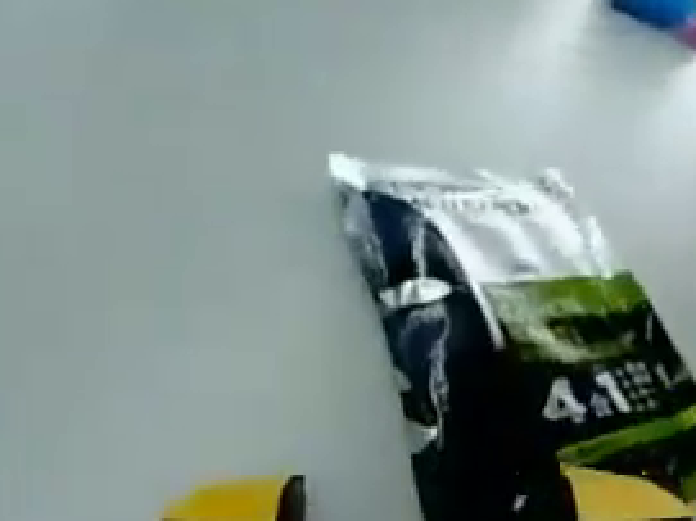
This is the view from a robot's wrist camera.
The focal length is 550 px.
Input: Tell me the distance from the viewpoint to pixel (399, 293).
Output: Maybe 7.0 inches.
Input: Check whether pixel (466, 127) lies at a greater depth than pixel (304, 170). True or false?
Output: true
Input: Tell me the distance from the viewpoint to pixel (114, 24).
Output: Roughly 10.6 inches from the viewpoint.
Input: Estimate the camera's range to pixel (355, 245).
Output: 7.4 inches.
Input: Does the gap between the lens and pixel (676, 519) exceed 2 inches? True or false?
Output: true
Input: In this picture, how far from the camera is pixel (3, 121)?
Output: It's about 7.8 inches away.
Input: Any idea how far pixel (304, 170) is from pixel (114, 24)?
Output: Looks like 6.4 inches.
